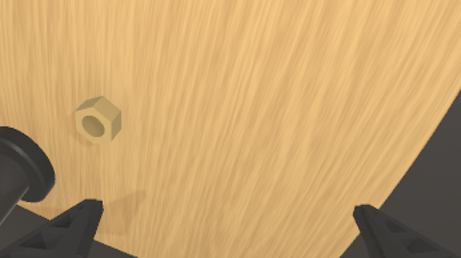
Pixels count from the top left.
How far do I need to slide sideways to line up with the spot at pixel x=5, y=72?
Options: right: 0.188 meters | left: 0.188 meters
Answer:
left: 0.188 meters
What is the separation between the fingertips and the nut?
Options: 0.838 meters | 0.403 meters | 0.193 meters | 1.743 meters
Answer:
0.193 meters
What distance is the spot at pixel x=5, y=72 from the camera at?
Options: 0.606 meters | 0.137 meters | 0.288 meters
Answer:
0.288 meters
